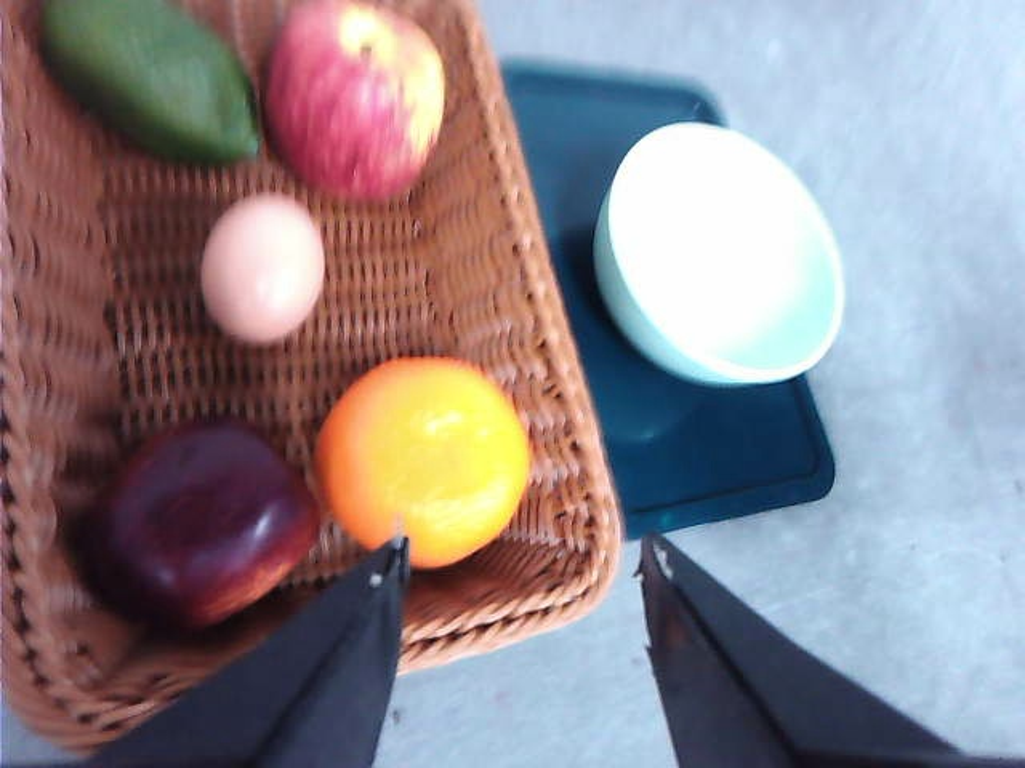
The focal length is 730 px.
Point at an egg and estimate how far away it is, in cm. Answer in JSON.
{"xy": [261, 271], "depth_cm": 26.6}
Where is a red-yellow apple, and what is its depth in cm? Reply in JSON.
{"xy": [357, 72], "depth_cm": 27.4}
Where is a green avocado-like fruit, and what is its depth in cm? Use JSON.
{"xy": [151, 71], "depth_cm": 26.3}
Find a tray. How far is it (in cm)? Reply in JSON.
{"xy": [702, 455], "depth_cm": 38.8}
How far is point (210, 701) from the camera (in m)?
0.078
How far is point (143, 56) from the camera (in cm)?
26.1
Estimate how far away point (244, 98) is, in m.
0.287
